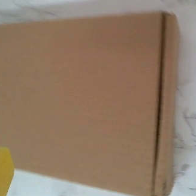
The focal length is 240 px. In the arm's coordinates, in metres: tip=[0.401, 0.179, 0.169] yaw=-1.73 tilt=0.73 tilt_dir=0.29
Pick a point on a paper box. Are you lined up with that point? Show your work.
Paper box: at (67, 97)
Where the gripper would land if lowered vertically: (184, 136)
Offset right in the picture ≈ -0.105 m
Offset up in the picture ≈ 0.038 m
Picture right, in the arm's axes = (cos(yaw), sin(yaw)) = (cos(-1.73), sin(-1.73)) = (-0.159, -0.987)
Picture up, in the arm's axes = (-sin(yaw), cos(yaw)) = (0.987, -0.159)
Move = offset right × picture right + offset up × picture up = -0.105 × (-0.159, -0.987) + 0.038 × (0.987, -0.159) = (0.054, 0.098) m
Goal = tip + move = (0.401, 0.179) + (0.054, 0.098) = (0.455, 0.277) m
Distance to move = √(0.054² + 0.098²) = 0.112 m
Lined up (within 0.02 m)? 0.112 ≥ 0.02, so no
